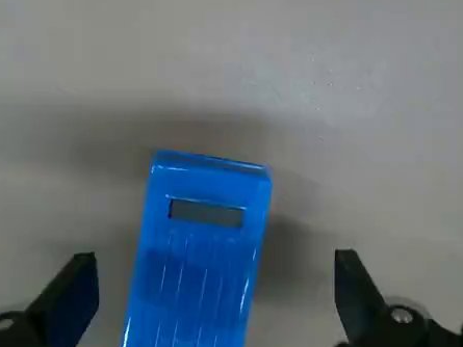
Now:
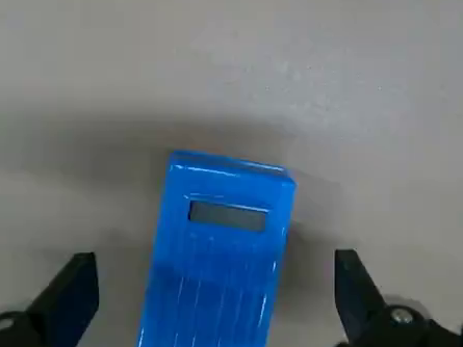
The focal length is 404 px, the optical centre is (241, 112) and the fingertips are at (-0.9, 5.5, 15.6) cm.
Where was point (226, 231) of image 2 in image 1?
[205, 228]
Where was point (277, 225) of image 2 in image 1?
[254, 221]
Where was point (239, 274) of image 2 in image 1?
[218, 267]
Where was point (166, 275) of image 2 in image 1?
[149, 269]
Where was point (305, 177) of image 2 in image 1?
[287, 173]
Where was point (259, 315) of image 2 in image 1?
[239, 306]
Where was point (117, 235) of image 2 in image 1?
[111, 227]
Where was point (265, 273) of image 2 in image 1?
[244, 266]
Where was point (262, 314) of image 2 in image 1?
[242, 305]
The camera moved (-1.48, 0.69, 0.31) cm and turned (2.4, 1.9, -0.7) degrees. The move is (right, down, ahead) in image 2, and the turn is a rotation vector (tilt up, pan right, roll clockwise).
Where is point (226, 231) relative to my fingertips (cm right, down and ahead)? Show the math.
In image 1: (205, 228)
Lens distortion: small
Corrected for the turn = (205, 228) rotated by (-2.4, -1.9, 0.7) degrees = (189, 246)
Disparity in x = 189 - 226 = -37 px
Pixels from centre = 189 - 241 = -52 px
Depth = (focal length * move right - pixels from centre * move ahead) / disparity = (404 * (-1.48) - (-52) * 0.31) / (-37) = (-597.92 - (-16.12)) / (-37) = -581.8 / (-37) = 15.7 cm
Right of the camera = (x - centre x) * depth / focal length = (226 - 241) * 15.7 / 404 = -0.6 cm
Down from the camera = (y - centre y) * depth / focal length = (231 - 112) * 15.7 / 404 = 4.6 cm
Offset = (right, down, depth) - fingertips = (-0.6, 4.6, 15.7) - (-0.9, 5.5, 15.6) = (0.3, -0.9, 0.1) cm
Between the fingers? yes
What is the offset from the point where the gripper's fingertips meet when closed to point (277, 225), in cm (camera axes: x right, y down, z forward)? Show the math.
In image 1: (254, 221)
Lens distortion: small
Corrected for the turn = (254, 221) rotated by (-2.4, -1.9, 0.7) degrees = (239, 239)
Disparity in x = 239 - 277 = -38 px
Pixels from centre = 239 - 241 = -2 px
Depth = (focal length * move right - pixels from centre * move ahead) / disparity = (404 * (-1.48) - (-2) * 0.31) / (-38) = (-597.92 - (-0.62)) / (-38) = -597.3 / (-38) = 15.7 cm
Right of the camera = (x - centre x) * depth / focal length = (277 - 241) * 15.7 / 404 = 1.4 cm
Down from the camera = (y - centre y) * depth / focal length = (225 - 112) * 15.7 / 404 = 4.4 cm
Offset = (right, down, depth) - fingertips = (1.4, 4.4, 15.7) - (-0.9, 5.5, 15.6) = (2.3, -1.1, 0.1) cm
Between the fingers? maybe
